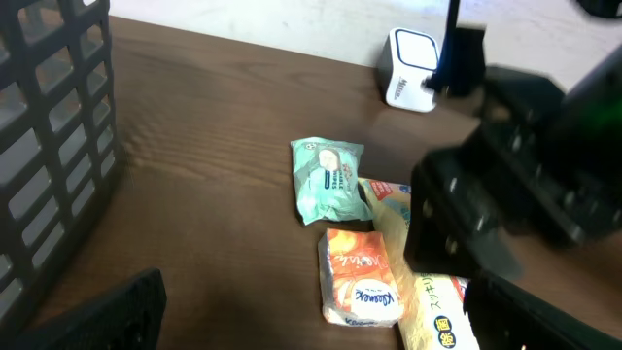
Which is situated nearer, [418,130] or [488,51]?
[418,130]

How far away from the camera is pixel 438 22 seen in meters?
0.547

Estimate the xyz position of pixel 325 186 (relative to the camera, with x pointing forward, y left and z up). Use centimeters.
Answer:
(29.8, -1.1, -1.0)

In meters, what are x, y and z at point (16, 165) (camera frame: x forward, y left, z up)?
(0.139, 0.132, 0.004)

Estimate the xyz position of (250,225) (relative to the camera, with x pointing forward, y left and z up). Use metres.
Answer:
(0.280, 0.056, -0.044)

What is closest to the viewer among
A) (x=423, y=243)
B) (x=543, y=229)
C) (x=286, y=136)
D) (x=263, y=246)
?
(x=543, y=229)

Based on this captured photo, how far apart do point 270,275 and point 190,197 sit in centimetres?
10.3

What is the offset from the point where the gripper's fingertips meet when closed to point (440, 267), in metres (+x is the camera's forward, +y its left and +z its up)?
(0.077, -0.071, -0.017)

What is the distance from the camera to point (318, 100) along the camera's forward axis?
0.463 meters

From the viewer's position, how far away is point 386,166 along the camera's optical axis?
0.387 meters

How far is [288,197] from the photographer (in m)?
0.313

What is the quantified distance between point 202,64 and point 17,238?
364 mm

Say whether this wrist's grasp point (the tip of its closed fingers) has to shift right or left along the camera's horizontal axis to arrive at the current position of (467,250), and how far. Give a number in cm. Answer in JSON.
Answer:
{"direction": "right", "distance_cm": 7.2}

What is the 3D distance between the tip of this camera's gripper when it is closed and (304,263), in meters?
0.174

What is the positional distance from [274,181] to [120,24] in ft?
1.272

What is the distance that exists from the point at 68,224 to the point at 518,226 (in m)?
0.254

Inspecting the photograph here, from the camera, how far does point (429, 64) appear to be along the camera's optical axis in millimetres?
483

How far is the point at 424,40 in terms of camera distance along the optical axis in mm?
509

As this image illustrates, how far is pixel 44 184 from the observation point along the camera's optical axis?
16.6cm

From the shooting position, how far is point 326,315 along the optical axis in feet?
0.765

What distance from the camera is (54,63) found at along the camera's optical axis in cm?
15.5

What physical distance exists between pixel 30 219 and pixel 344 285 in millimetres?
188

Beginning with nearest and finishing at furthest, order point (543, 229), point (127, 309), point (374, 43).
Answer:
1. point (127, 309)
2. point (543, 229)
3. point (374, 43)

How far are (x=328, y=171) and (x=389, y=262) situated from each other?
0.102 metres

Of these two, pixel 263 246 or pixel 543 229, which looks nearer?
pixel 543 229

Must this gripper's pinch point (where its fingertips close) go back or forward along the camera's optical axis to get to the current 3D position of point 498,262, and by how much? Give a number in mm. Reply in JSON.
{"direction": "forward", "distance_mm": 48}

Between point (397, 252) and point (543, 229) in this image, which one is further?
point (397, 252)
